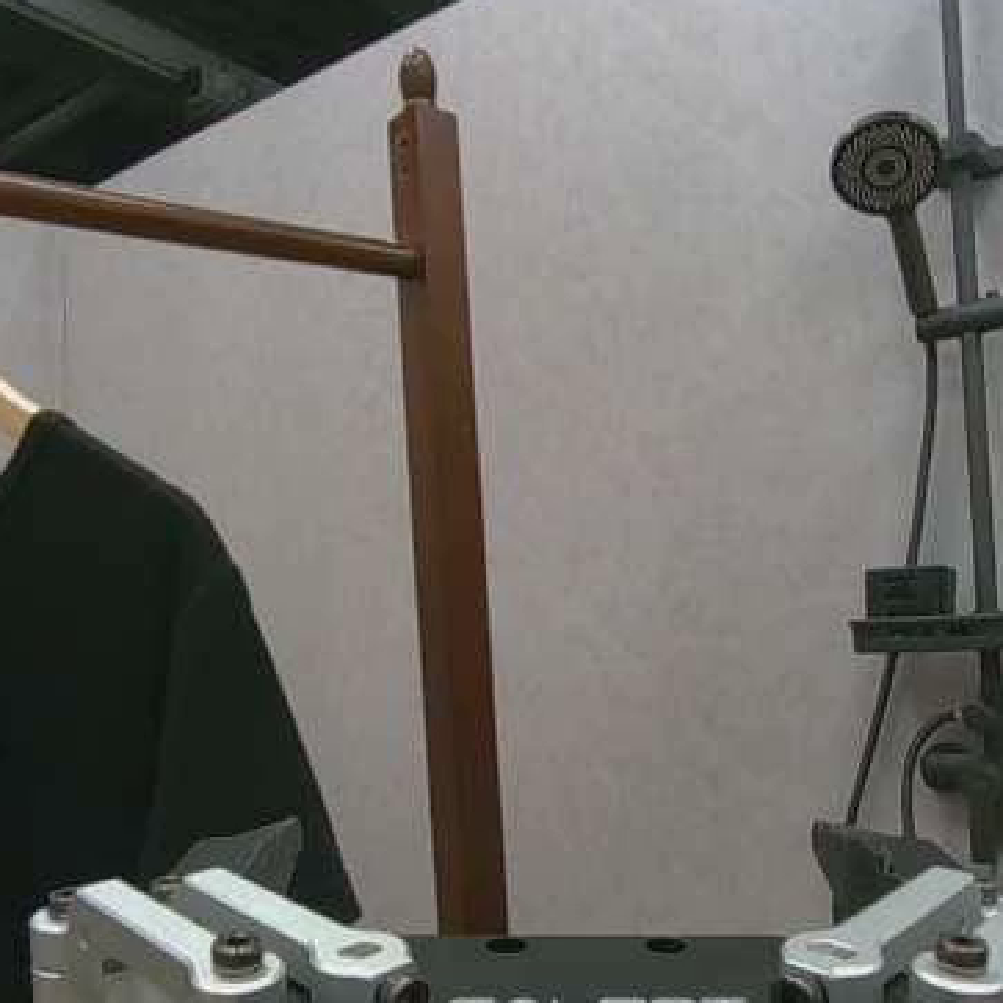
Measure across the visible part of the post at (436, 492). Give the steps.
True size ≈ 4.9 cm
Edge pixels: (410, 494), (479, 490)
Apparent size = sqrt((479 - 410)^2 + (494 - 490)^2) = 69 px
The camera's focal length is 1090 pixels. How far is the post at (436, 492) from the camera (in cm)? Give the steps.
Distance = focal length * true size / apparent size = 1090 * 4.9 / 69 = 77.4 cm
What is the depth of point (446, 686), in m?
0.74
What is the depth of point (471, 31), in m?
1.77
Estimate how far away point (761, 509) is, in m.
1.47
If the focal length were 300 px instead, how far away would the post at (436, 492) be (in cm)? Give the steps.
Distance = focal length * true size / apparent size = 300 * 4.9 / 69 = 21.3 cm
